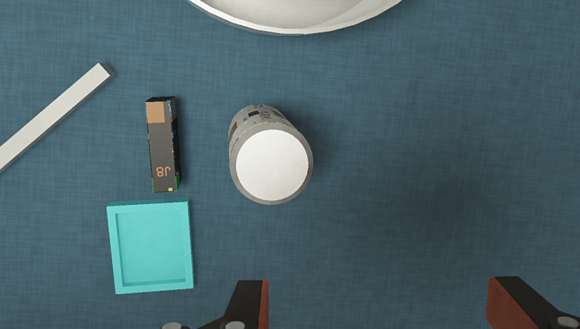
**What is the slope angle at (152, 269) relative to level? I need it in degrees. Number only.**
0

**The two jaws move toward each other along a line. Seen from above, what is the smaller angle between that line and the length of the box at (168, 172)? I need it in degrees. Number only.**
89

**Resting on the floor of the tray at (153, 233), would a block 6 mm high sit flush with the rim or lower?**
yes

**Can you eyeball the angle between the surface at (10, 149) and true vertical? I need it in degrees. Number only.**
90

